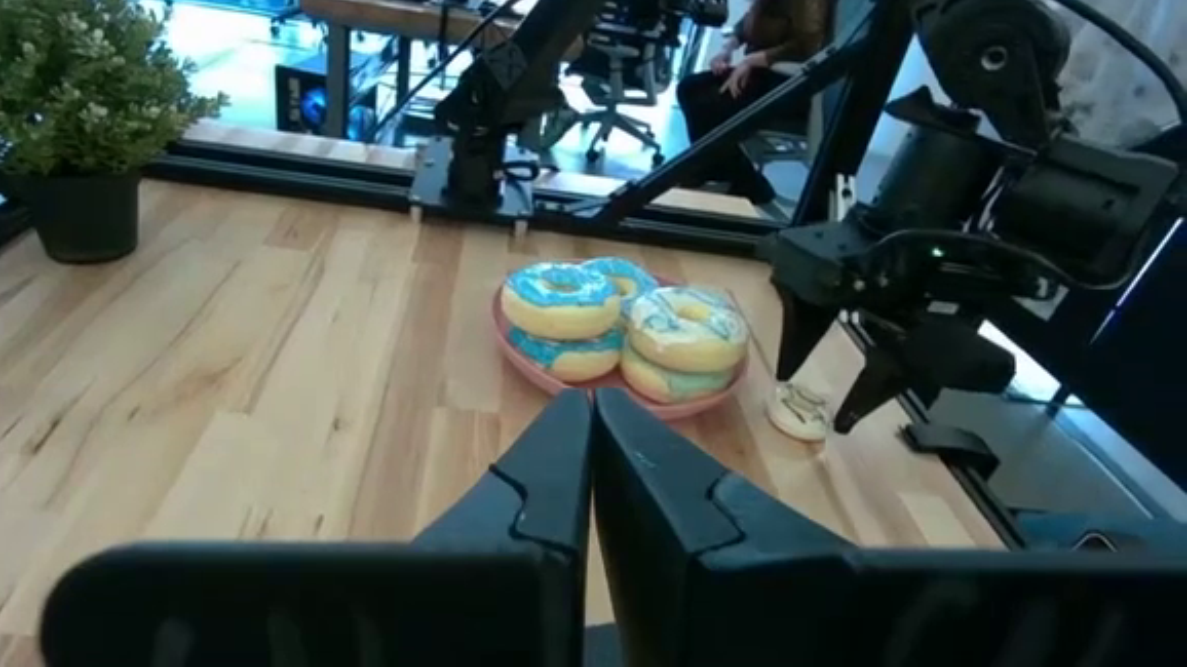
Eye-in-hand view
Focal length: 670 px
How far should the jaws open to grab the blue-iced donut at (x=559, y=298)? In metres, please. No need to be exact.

0.08

